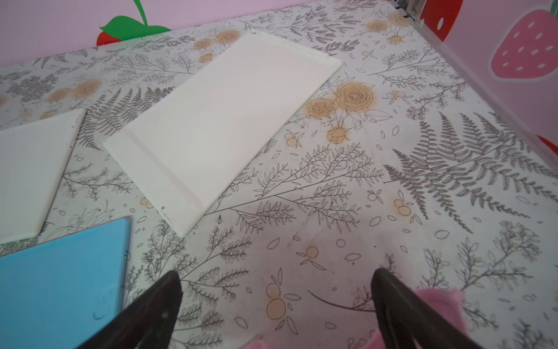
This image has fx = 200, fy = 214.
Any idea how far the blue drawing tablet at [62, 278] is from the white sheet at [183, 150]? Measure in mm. 128 millimeters.
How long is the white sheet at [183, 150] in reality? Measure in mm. 249 millimeters.
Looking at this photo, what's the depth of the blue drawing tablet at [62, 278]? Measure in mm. 150 millimeters.
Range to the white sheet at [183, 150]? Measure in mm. 195 millimeters.
